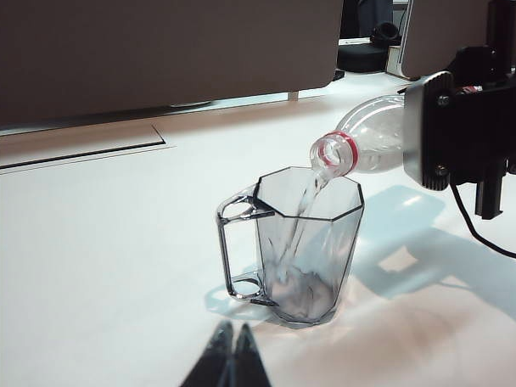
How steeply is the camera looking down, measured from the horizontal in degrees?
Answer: 30
